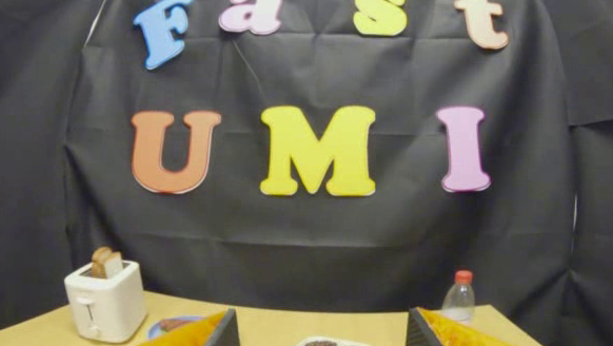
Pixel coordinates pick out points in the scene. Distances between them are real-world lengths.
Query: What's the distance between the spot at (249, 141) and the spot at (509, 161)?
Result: 86.8 cm.
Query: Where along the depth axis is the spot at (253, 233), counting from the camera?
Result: 104.5 cm.
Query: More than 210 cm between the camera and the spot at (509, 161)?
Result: No.
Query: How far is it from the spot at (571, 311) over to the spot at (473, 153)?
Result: 74.4 cm.
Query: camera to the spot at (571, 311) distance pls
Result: 78.0 cm.
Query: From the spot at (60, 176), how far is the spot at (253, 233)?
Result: 76.9 cm.
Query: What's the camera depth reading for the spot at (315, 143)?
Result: 108.0 cm.
